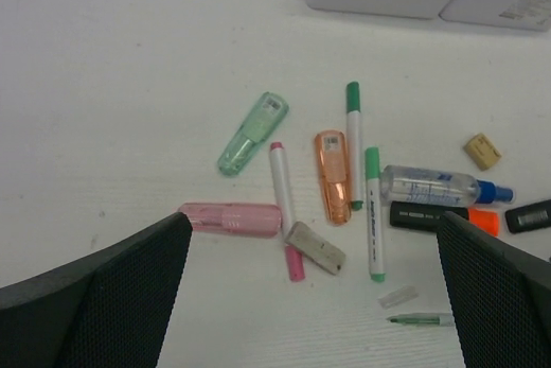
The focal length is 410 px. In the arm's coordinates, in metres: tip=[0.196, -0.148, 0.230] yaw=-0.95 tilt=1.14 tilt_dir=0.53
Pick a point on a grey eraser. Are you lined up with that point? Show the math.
Grey eraser: pixel (316, 247)
Spot straight below the gripper: (264, 275)
Gap right in the picture ~ 0.041 m
Gap up in the picture ~ 0.023 m
Picture right, in the arm's axes = (cos(yaw), sin(yaw)) = (cos(-0.95), sin(-0.95)) = (0.582, -0.813)
Picture up, in the arm's axes = (-sin(yaw), cos(yaw)) = (0.813, 0.582)
Move = gap right * picture right + gap up * picture up = 0.041 * (0.582, -0.813) + 0.023 * (0.813, 0.582) = (0.043, -0.020) m
New position = tip + move = (0.196, -0.148) + (0.043, -0.020) = (0.239, -0.168) m
Length of the move = sqrt(0.043**2 + (-0.020)**2) = 0.047 m
Lined up (within 0.02 m)? 0.047 >= 0.02, so no
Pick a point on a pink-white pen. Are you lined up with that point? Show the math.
Pink-white pen: pixel (283, 210)
Spot straight below the gripper: (264, 275)
Gap right in the picture ~ 0.013 m
Gap up in the picture ~ 0.055 m
Picture right, in the arm's axes = (cos(yaw), sin(yaw)) = (cos(-0.95), sin(-0.95)) = (0.582, -0.813)
Picture up, in the arm's axes = (-sin(yaw), cos(yaw)) = (0.813, 0.582)
Move = gap right * picture right + gap up * picture up = 0.013 * (0.582, -0.813) + 0.055 * (0.813, 0.582) = (0.052, 0.021) m
New position = tip + move = (0.196, -0.148) + (0.052, 0.021) = (0.248, -0.127) m
Length of the move = sqrt(0.052**2 + 0.021**2) = 0.056 m
Lined up (within 0.02 m)? 0.056 >= 0.02, so no
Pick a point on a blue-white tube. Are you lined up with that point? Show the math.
Blue-white tube: pixel (441, 184)
Spot straight below the gripper: (264, 275)
Gap right in the picture ~ 0.153 m
Gap up in the picture ~ 0.081 m
Picture right, in the arm's axes = (cos(yaw), sin(yaw)) = (cos(-0.95), sin(-0.95)) = (0.582, -0.813)
Picture up, in the arm's axes = (-sin(yaw), cos(yaw)) = (0.813, 0.582)
Move = gap right * picture right + gap up * picture up = 0.153 * (0.582, -0.813) + 0.081 * (0.813, 0.582) = (0.155, -0.077) m
New position = tip + move = (0.196, -0.148) + (0.155, -0.077) = (0.351, -0.225) m
Length of the move = sqrt(0.155**2 + (-0.077)**2) = 0.173 m
Lined up (within 0.02 m)? 0.173 >= 0.02, so no
